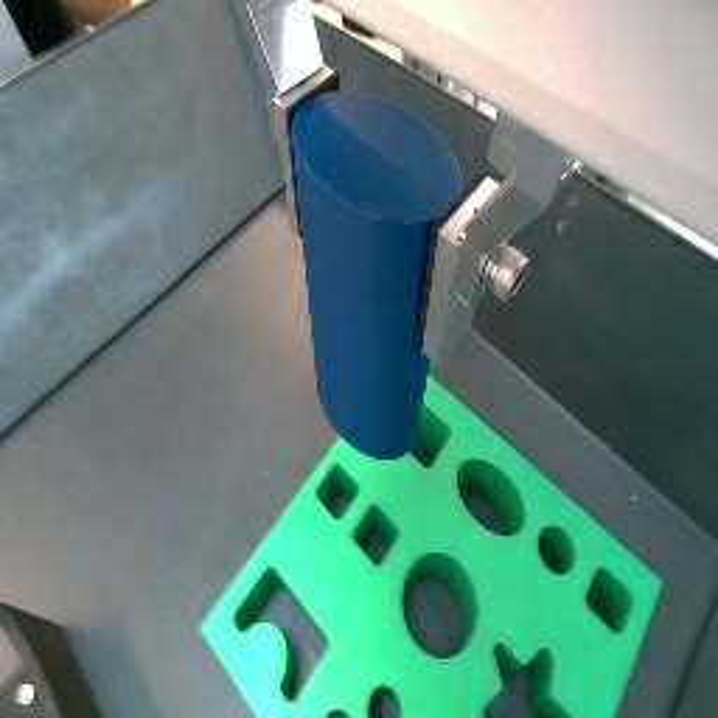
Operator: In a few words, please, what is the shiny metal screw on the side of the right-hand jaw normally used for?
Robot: Fastening parts together
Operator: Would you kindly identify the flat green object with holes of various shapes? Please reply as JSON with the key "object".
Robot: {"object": "shape-sorting board"}
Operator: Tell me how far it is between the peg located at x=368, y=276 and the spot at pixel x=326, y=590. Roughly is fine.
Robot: Looks like 235 millimetres.
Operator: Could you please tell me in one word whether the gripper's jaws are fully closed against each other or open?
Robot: Open
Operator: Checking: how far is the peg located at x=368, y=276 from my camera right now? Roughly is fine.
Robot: Looks like 123 millimetres.
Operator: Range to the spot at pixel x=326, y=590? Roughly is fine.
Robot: Around 309 millimetres.
